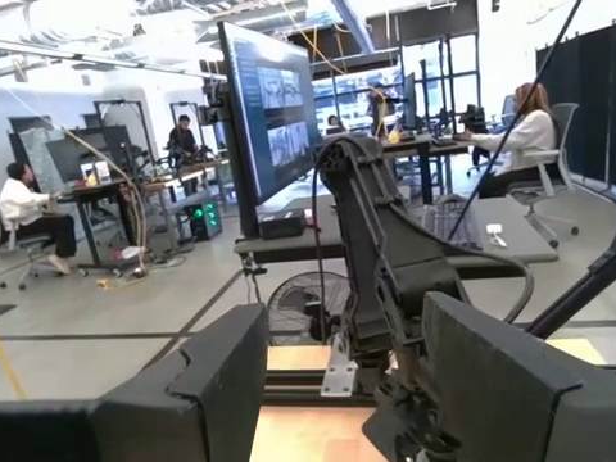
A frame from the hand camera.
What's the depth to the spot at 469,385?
8.2 cm
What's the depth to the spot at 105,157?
402.0 cm
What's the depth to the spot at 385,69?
491.2 cm
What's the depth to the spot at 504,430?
7.0 cm
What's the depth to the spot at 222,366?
6.8 cm
